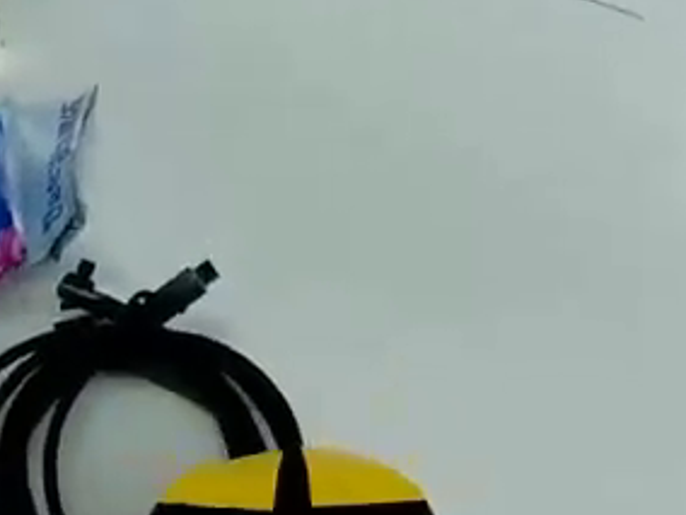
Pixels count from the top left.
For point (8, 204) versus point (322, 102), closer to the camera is point (8, 204).
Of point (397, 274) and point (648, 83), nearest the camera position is point (397, 274).
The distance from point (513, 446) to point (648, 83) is 26.7 centimeters.
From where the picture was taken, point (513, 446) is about 14.9 centimeters away.
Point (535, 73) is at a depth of 27.6 centimeters.
